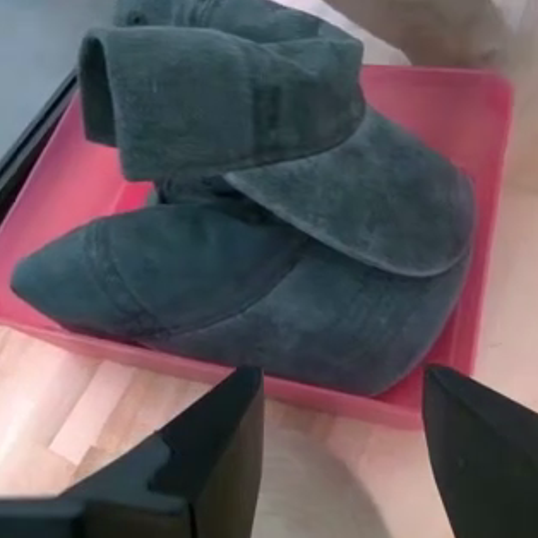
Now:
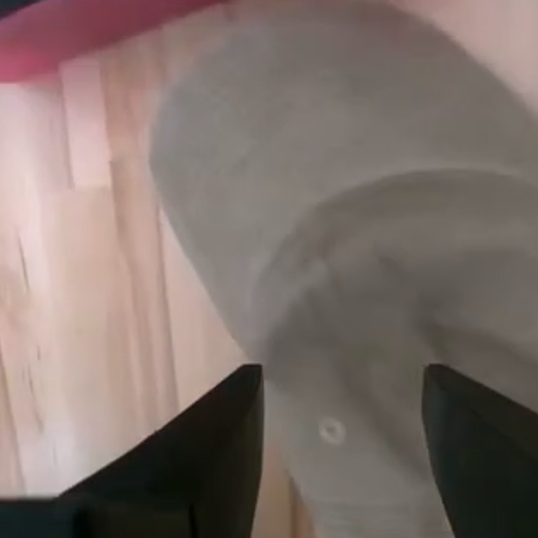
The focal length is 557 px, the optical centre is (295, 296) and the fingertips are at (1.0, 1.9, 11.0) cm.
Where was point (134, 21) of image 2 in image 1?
[173, 369]
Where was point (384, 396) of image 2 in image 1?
out of view
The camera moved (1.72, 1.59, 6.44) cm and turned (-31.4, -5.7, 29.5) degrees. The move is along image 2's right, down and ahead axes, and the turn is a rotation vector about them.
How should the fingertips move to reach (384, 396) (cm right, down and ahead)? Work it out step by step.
Same point in image 1: out of view, so can't triangulate
Depth by eye ~ 18.0 cm
Right of the camera = (x - centre x) * depth / focal length = (384 - 295) * 18.0 / 557 = 2.9 cm
Down from the camera = (y - centre y) * depth / focal length = (396 - 296) * 18.0 / 557 = 3.2 cm
Offset = (right, down, depth) - fingertips = (2.9, 3.2, 18.0) - (1.0, 1.9, 11.0) = (1.9, 1.3, 7.0) cm
Between the fingers? no
